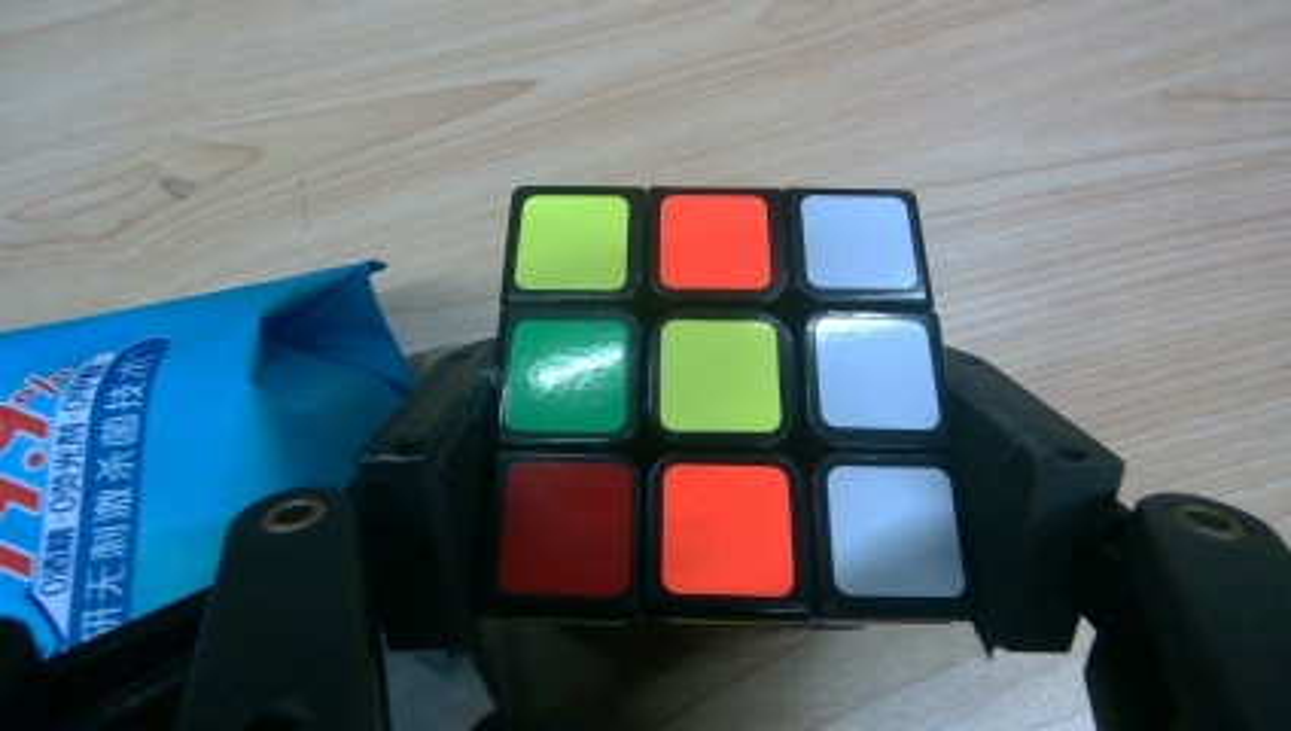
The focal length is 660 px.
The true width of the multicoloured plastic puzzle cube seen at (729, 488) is 6 centimeters.
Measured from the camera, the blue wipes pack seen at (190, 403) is 7 centimeters away.
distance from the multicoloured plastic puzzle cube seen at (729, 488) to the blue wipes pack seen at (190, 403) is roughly 6 centimeters
